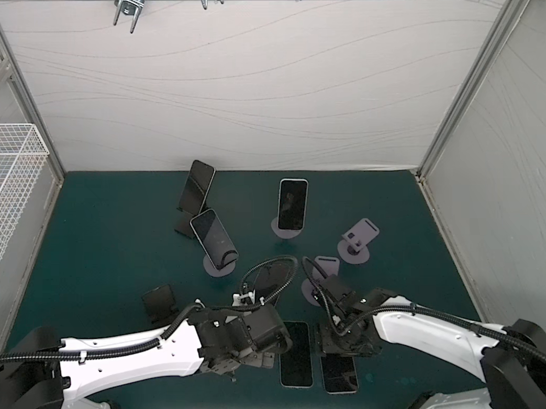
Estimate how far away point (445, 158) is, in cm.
119.4
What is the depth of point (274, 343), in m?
0.602
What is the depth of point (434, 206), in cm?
122.6
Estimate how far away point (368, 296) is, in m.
0.672
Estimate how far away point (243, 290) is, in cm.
70.1
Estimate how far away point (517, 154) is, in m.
0.882
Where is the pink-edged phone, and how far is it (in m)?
(263, 279), 0.990 m
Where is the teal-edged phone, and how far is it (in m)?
(295, 372), 0.873 m
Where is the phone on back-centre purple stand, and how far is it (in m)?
(207, 225), 0.949 m
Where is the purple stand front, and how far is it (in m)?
(354, 248), 0.996 m
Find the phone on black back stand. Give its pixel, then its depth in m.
(188, 202), 1.060 m
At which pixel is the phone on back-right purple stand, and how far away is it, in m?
(292, 206), 1.024 m
